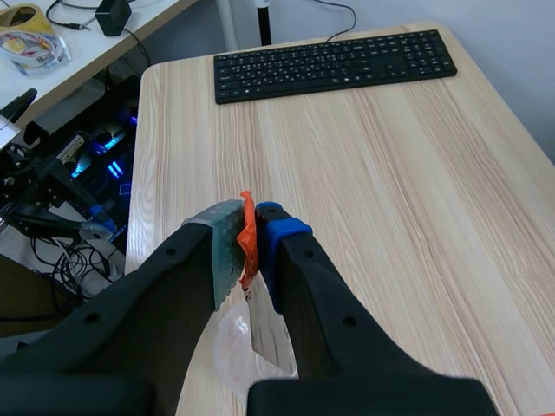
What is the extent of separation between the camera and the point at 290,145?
1.714 ft

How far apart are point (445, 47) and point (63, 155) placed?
626mm

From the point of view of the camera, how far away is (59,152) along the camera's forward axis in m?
0.346

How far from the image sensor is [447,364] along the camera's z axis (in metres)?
0.349

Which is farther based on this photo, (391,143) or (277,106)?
(277,106)

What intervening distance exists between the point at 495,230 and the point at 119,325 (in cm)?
47.2

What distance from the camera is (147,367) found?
72mm

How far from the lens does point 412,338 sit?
36.5 cm

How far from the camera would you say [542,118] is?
0.686 meters

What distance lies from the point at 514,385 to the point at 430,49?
0.534 metres

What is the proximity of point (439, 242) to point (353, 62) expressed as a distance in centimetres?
35.5

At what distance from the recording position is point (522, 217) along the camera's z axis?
43.3 centimetres

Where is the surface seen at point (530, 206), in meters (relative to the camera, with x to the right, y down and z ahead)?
(0.325, 0.001, 0.440)

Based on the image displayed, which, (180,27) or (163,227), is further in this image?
(180,27)

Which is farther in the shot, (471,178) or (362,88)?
(362,88)

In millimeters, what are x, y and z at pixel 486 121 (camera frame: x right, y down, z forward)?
(317, -132, 523)

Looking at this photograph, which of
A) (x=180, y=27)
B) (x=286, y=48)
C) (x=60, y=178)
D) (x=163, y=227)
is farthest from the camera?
(x=180, y=27)

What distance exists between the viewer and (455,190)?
0.461 m

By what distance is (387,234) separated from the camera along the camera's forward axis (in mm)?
433

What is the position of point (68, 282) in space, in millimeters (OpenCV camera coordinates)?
(-713, 257, 1119)

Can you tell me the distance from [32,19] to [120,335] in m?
0.844

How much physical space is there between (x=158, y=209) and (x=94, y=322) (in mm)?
435

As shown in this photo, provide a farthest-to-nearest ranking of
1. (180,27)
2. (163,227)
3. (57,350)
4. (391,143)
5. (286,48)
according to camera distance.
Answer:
1. (180,27)
2. (286,48)
3. (391,143)
4. (163,227)
5. (57,350)
